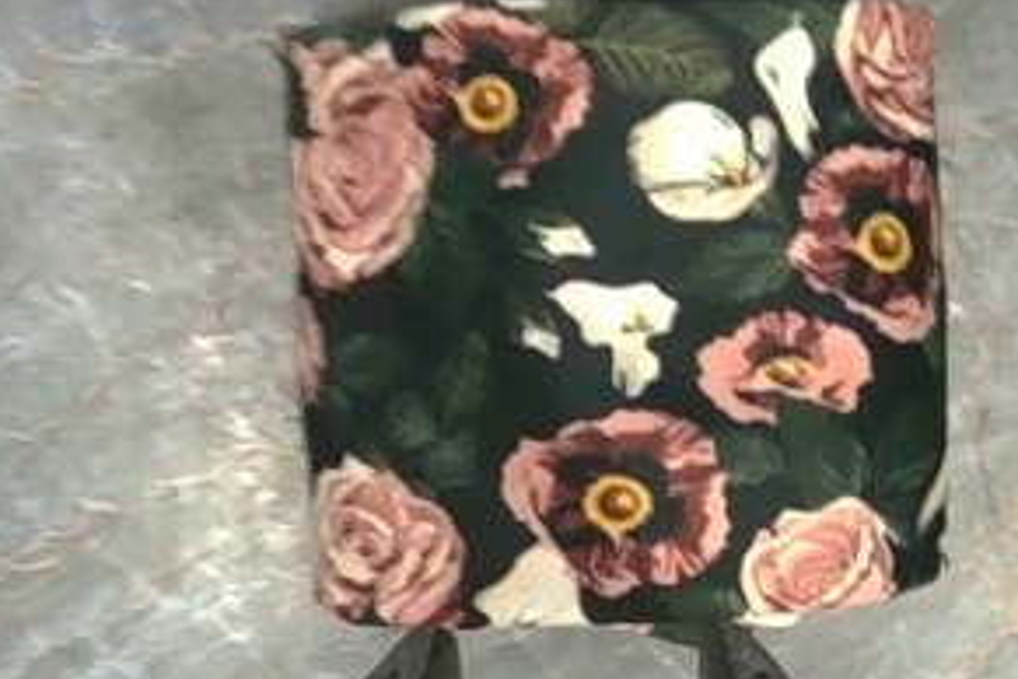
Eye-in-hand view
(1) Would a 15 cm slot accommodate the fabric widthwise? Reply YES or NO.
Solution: YES
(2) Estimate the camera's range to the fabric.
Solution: ~16.7 cm
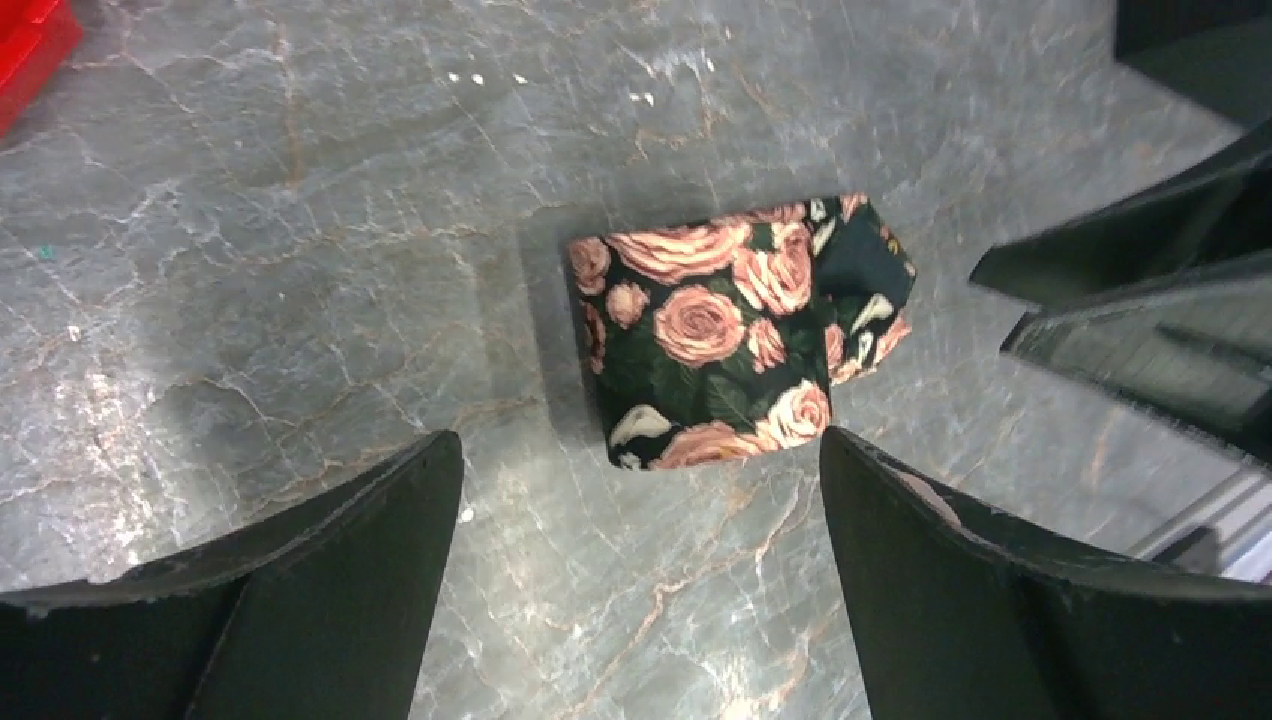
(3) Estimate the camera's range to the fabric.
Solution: ~18.1 cm
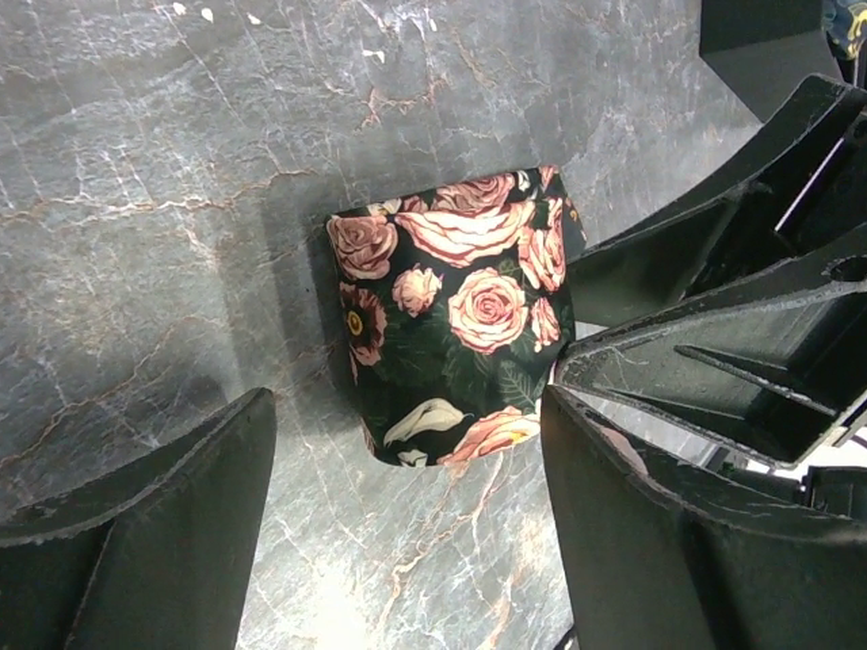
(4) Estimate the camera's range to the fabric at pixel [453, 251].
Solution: ~14.8 cm
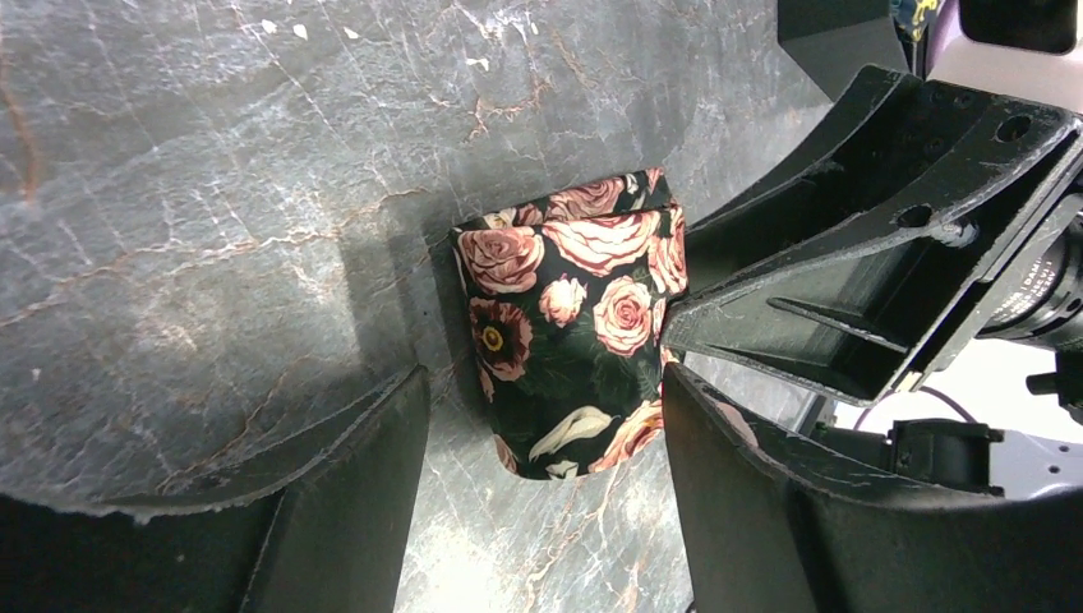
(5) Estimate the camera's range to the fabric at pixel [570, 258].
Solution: ~13.6 cm
